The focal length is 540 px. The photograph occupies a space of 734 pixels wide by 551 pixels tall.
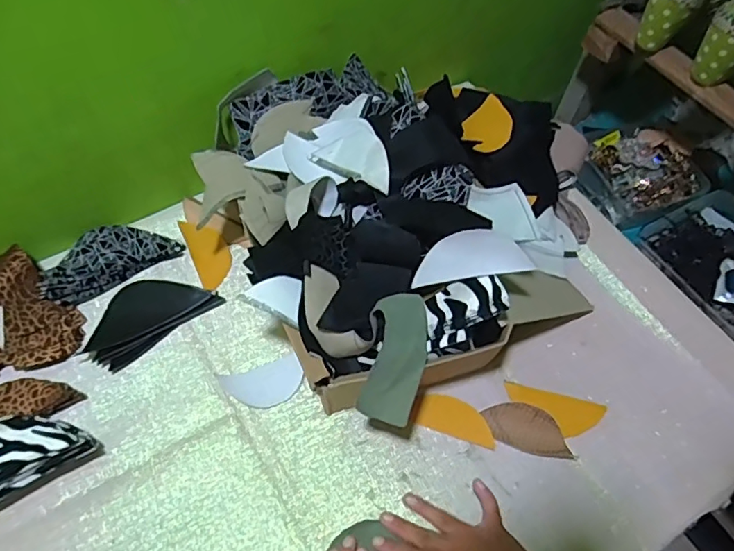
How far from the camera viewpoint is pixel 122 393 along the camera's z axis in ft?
1.812

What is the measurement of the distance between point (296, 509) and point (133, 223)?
374mm

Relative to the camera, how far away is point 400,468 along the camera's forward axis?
20.96 inches

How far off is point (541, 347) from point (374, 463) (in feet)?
0.766

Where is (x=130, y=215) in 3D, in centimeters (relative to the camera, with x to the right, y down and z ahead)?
(-28.0, -7.1, 63.5)

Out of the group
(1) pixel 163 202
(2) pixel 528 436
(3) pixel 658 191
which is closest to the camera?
(2) pixel 528 436

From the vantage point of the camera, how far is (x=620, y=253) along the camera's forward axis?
656mm

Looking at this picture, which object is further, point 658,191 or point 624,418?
point 658,191

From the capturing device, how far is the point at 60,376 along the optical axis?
0.550 m

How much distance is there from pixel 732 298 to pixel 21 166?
864mm

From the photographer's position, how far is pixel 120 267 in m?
0.604

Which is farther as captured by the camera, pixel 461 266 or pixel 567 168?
pixel 567 168

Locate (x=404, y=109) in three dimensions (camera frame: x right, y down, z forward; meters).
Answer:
(0.037, -0.164, 0.531)

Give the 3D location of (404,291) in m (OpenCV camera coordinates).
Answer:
(0.034, 0.015, 0.488)

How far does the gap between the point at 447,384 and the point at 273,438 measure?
7.43 inches

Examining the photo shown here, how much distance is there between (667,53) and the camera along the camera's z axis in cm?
69.1

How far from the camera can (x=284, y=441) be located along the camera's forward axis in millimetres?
540

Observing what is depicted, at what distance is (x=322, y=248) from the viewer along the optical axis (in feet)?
1.576

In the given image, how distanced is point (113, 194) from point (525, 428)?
20.37 inches

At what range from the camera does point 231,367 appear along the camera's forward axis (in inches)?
22.58

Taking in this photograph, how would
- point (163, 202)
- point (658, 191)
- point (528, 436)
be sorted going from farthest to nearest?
point (658, 191) → point (163, 202) → point (528, 436)

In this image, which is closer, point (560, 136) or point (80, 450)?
point (80, 450)

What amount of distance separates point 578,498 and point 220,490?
13.61 inches
